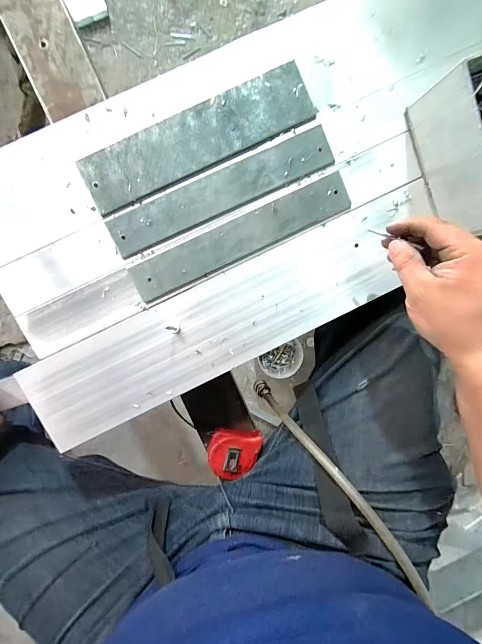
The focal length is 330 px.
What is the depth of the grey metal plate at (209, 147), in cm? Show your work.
Edge pixels: (89, 189), (306, 88)
True size: about 24.5 cm
Apparent size = sqrt((306 - 89)^2 + (189 - 88)^2) = 239 px
Distance from the camera = focal length * true size / apparent size = 330 * 24.5 / 239 = 33.8 cm
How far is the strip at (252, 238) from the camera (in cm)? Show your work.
Edge pixels: (136, 287), (345, 189)
True size: about 24.7 cm
Apparent size = sqrt((345 - 136)^2 + (287 - 189)^2) = 231 px
Distance from the camera = focal length * true size / apparent size = 330 * 24.7 / 231 = 35.3 cm
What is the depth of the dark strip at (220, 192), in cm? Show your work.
Edge pixels: (113, 240), (327, 141)
True size: about 24.6 cm
Apparent size = sqrt((327 - 113)^2 + (240 - 141)^2) = 236 px
Distance from the camera = focal length * true size / apparent size = 330 * 24.6 / 236 = 34.4 cm
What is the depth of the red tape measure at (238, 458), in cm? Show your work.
Edge pixels: (206, 449), (261, 449)
True size: about 7.7 cm
Apparent size = 261 - 206 = 55 px
Distance from the camera = focal length * true size / apparent size = 330 * 7.7 / 55 = 46.2 cm
